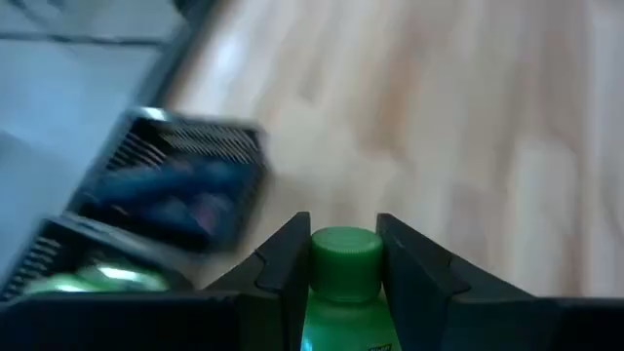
The width of the cap at [347, 247] is 1.9cm.
